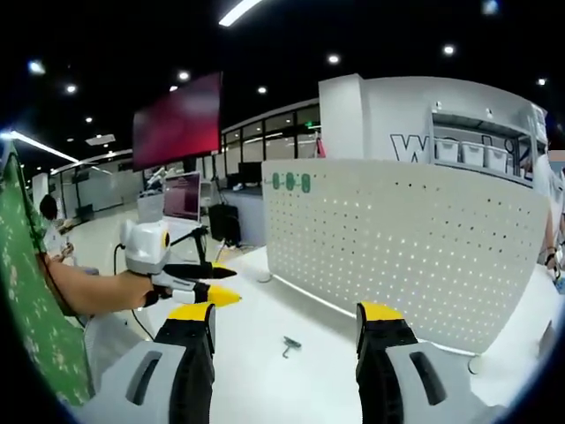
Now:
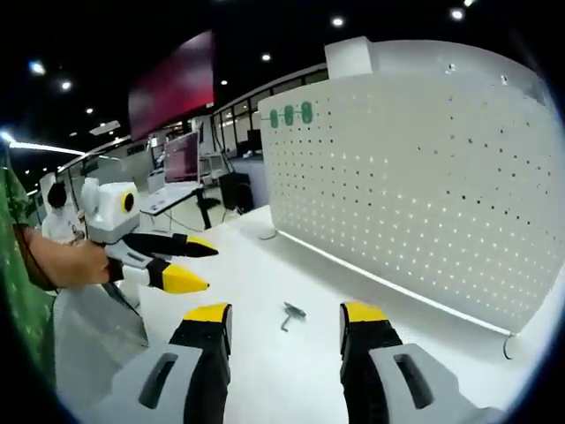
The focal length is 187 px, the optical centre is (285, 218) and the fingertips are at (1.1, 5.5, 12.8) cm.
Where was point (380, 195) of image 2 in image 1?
[361, 246]
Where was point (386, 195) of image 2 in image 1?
[366, 247]
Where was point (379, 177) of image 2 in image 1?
[362, 232]
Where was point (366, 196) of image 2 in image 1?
[351, 246]
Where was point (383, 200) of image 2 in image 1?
[364, 249]
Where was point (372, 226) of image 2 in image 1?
[354, 269]
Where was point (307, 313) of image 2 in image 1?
[302, 344]
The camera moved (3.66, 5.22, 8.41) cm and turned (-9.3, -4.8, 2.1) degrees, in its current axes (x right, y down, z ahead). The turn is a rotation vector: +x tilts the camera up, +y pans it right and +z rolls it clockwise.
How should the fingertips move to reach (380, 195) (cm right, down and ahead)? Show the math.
In image 1: (361, 246)
Lens distortion: too large to triangulate
Depth by eye ≈ 27.1 cm
Right of the camera ≈ 15.1 cm
Down from the camera ≈ -3.7 cm
From the fingertips = (right, down, depth) - fingertips = (15.1, -3.7, 27.1) - (1.1, 5.5, 12.8) = (14.0, -9.2, 14.3) cm
Is that point where the fingertips would close? no
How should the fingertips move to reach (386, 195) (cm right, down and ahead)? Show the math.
In image 1: (366, 247)
Lens distortion: too large to triangulate
Depth by eye ≈ 26.1 cm
Right of the camera ≈ 15.7 cm
Down from the camera ≈ -3.6 cm
From the fingertips = (right, down, depth) - fingertips = (15.7, -3.6, 26.1) - (1.1, 5.5, 12.8) = (14.6, -9.1, 13.3) cm
Is that point where the fingertips would close? no
